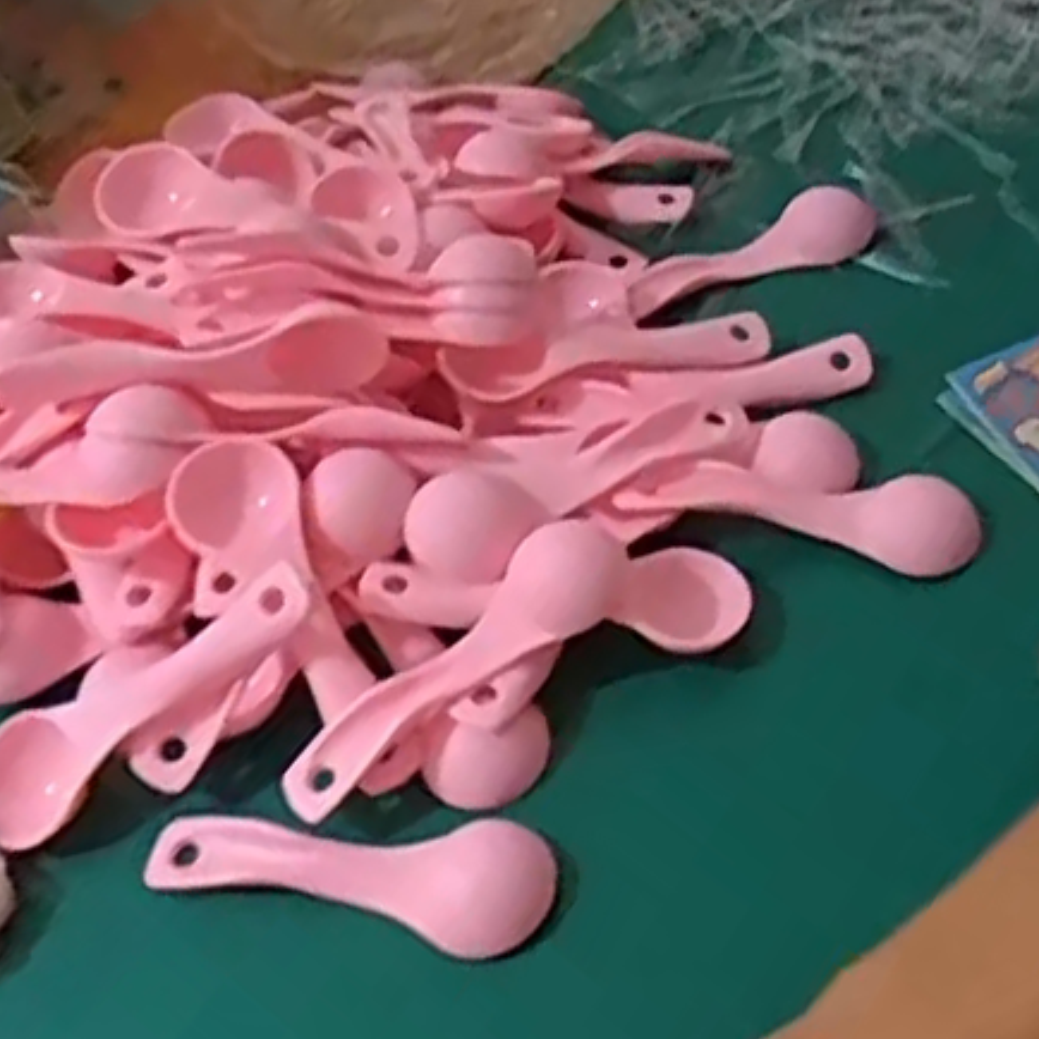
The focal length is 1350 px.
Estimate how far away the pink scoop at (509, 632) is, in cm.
38.0
